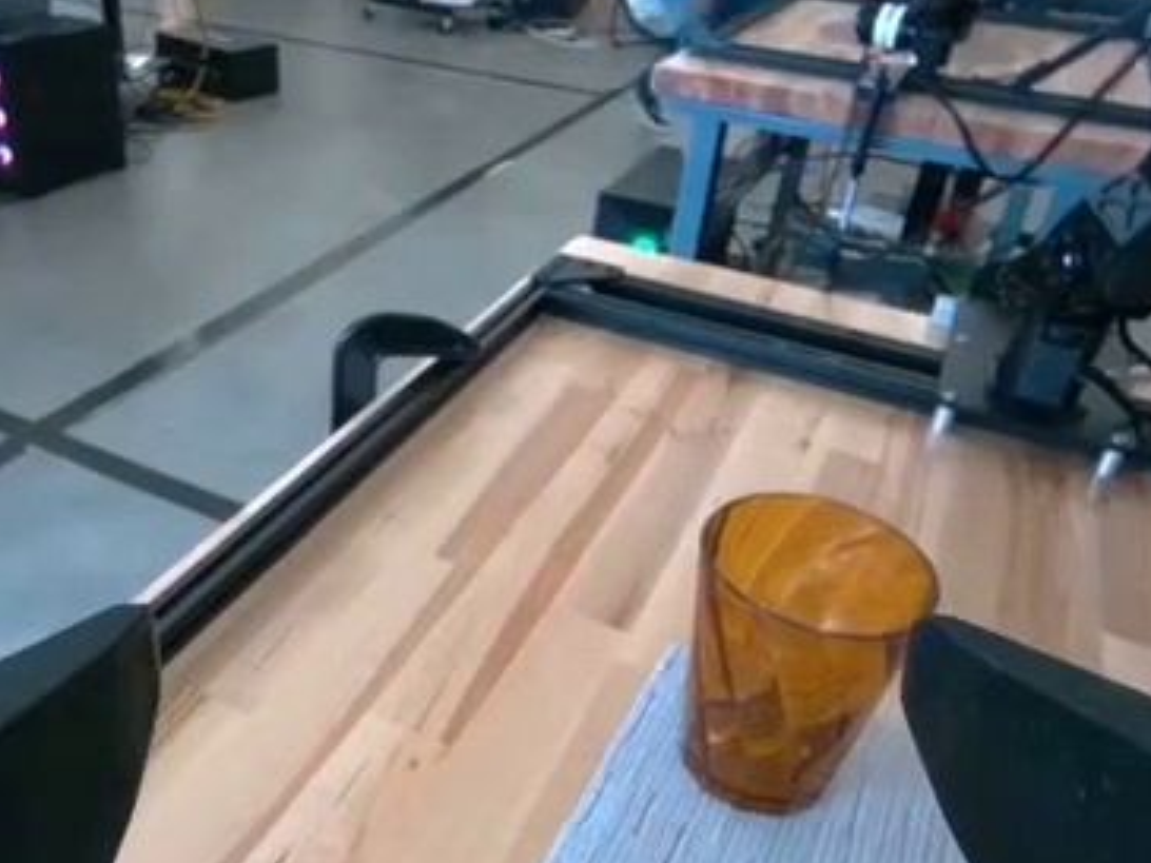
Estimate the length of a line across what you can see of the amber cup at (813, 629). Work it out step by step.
Actual span ≈ 13.3 cm
Opposite edges: (798, 808), (825, 499)
Apparent span = sqrt((825 - 798)^2 + (808 - 499)^2) = 310 px
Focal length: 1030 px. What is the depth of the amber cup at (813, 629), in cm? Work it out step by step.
Distance = focal length * actual span / apparent span = 1030 * 13.3 / 310 = 44.2 cm
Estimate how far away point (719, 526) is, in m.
0.429
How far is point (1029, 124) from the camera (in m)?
1.602
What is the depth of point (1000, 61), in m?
1.761
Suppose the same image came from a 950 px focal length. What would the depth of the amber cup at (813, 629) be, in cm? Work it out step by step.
Distance = focal length * actual span / apparent span = 950 * 13.3 / 310 = 40.8 cm
